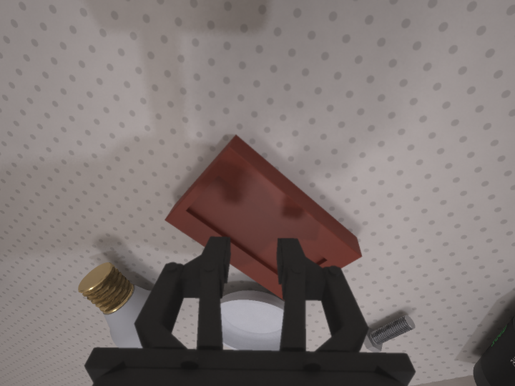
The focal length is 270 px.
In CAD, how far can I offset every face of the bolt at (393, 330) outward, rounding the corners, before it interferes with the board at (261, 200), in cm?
7.7
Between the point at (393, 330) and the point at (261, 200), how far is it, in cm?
14.9
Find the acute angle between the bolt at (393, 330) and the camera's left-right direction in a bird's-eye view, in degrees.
56
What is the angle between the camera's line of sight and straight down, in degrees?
34
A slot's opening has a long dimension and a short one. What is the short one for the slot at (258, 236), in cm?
3.2
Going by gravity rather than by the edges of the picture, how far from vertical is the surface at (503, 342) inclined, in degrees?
17
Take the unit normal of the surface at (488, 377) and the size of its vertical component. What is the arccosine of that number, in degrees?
87
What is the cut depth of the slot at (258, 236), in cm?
0.3
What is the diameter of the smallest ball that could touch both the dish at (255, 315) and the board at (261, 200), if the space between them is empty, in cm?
0.7
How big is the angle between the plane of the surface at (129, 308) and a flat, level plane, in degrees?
60
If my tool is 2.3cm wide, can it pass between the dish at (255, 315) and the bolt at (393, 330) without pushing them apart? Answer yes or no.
yes
